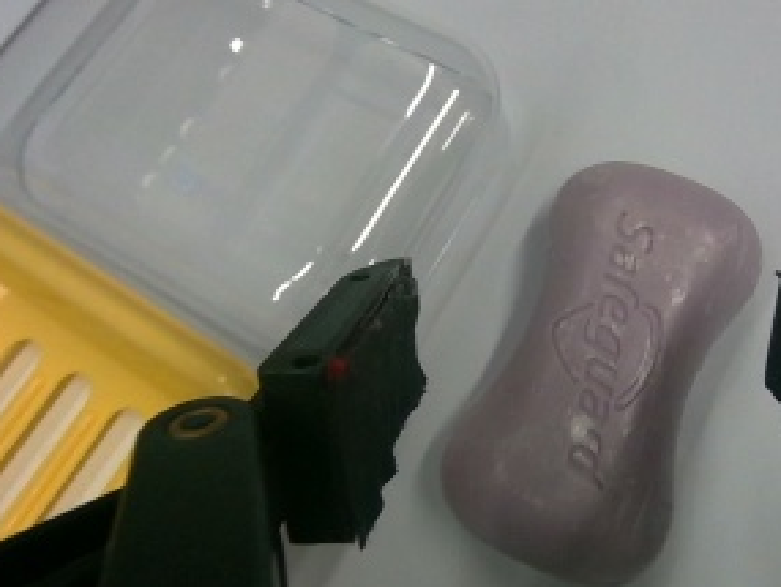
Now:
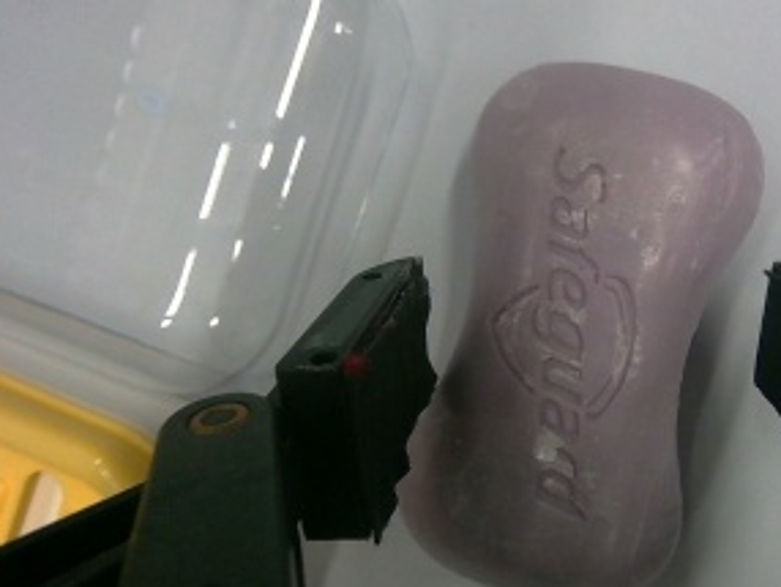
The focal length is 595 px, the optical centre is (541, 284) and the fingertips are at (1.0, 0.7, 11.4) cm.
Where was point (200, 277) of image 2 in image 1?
[308, 279]
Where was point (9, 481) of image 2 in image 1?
[97, 415]
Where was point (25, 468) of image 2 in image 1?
[115, 402]
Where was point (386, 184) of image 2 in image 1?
[468, 234]
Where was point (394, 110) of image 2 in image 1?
[486, 182]
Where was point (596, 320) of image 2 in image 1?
[632, 335]
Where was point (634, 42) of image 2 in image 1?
[675, 165]
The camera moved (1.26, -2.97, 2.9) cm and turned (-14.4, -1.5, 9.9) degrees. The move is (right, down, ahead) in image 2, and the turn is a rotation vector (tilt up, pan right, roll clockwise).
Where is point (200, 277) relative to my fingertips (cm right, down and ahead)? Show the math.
In image 1: (308, 279)
Lens distortion: small
With the camera's turn undone = (308, 279) rotated by (14.4, 1.5, -9.9) degrees = (310, 168)
Disparity in x = 310 - 200 = 110 px
Pixels from centre = 310 - 541 = -231 px
Depth = (focal length · move right - pixels from centre · move ahead) / disparity = (595 · 1.26 - (-231) · 2.9) / 110 = (749.7 - (-669.9)) / 110 = 1419.6 / 110 = 12.9 cm
Right of the camera = (x - centre x) · depth / focal length = (200 - 541) · 12.9 / 595 = -7.4 cm
Down from the camera = (y - centre y) · depth / focal length = (277 - 284) · 12.9 / 595 = -0.2 cm
Offset = (right, down, depth) - fingertips = (-7.4, -0.2, 12.9) - (1.0, 0.7, 11.4) = (-8.4, -0.9, 1.5) cm
Between the fingers? no
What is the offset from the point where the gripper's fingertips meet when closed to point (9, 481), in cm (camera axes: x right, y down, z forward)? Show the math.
In image 1: (97, 415)
Lens distortion: small
With the camera's turn undone = (97, 415) rotated by (14.4, 1.5, -9.9) degrees = (151, 332)
Disparity in y = 332 - 481 = -149 px
Pixels from centre = 332 - 284 = 48 px
Depth = (focal length · move down - pixels from centre · move ahead) / disparity = (595 · (-2.97) - 48 · 2.9) / (-149) = (-1767.15 - 139.2) / (-149) = -1906.35 / (-149) = 12.8 cm
Right of the camera ≈ -11.6 cm
Down from the camera ≈ 4.3 cm
Offset = (right, down, depth) - fingertips = (-11.6, 4.3, 12.8) - (1.0, 0.7, 11.4) = (-12.6, 3.6, 1.4) cm
Between the fingers? no
